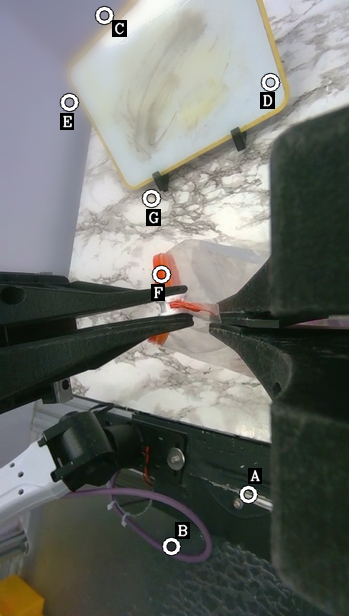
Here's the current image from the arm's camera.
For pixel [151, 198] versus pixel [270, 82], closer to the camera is pixel [270, 82].
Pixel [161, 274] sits 19 cm from the camera.
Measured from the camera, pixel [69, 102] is 74 cm away.
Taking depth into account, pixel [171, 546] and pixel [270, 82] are 63 cm apart.
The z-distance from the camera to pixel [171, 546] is 42 cm.
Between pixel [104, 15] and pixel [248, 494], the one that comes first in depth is pixel [248, 494].
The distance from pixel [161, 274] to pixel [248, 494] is 33 cm.
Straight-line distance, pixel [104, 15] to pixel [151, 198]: 40 cm.
